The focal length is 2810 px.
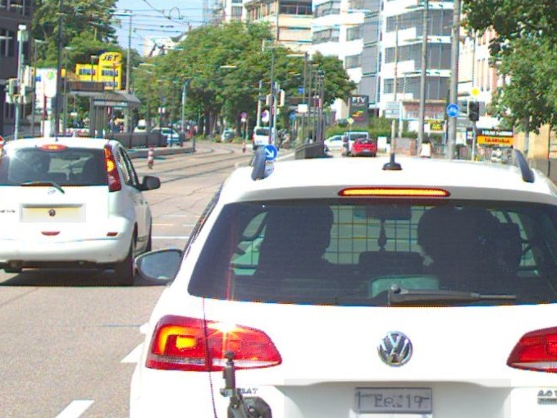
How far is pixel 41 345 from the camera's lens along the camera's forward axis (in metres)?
20.7

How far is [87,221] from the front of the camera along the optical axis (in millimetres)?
29028

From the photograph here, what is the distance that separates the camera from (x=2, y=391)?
669 inches

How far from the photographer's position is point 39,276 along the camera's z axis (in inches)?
1220
